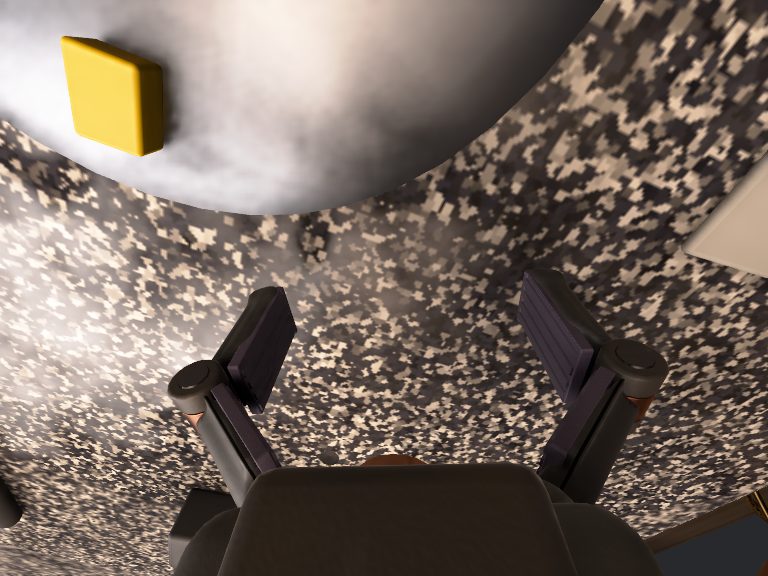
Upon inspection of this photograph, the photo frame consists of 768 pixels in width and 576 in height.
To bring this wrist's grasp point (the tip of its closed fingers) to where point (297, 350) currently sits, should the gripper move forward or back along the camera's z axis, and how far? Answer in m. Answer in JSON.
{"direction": "forward", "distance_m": 0.055}

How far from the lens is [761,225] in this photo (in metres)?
0.133

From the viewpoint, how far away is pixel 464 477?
0.107 ft

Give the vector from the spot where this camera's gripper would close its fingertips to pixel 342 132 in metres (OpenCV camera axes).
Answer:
(-0.016, -0.037, -0.070)

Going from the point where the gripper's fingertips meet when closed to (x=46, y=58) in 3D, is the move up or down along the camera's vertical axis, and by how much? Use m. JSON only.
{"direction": "up", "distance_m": 0.048}

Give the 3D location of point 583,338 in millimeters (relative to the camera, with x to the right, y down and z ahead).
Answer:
(57, 15, 93)

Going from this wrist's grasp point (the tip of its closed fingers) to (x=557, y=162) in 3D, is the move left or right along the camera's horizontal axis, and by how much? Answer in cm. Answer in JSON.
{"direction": "right", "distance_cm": 6.1}

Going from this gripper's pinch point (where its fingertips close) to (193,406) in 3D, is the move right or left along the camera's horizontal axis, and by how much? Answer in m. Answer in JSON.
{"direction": "left", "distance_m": 0.061}

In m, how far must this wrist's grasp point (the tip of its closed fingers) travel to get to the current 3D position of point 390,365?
0.073

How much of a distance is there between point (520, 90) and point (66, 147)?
0.324 feet

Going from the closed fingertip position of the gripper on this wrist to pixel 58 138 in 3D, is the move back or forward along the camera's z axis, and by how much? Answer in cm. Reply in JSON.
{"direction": "back", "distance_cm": 6.6}

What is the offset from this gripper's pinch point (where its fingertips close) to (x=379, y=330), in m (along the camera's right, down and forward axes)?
(-0.010, 0.018, 0.044)

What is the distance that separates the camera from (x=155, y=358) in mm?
199

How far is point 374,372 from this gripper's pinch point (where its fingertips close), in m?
0.081

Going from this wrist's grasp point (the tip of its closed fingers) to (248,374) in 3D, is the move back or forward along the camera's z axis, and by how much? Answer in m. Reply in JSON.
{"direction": "back", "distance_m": 0.034}

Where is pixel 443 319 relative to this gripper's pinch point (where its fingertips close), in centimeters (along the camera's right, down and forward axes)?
(2.4, 1.2, 3.8)

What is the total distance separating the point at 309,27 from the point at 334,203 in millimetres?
33

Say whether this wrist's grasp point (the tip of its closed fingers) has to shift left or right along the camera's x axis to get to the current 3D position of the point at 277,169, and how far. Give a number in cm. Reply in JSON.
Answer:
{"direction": "left", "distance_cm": 3.1}

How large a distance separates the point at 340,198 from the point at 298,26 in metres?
0.032

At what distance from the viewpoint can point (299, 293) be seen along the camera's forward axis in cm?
16.7
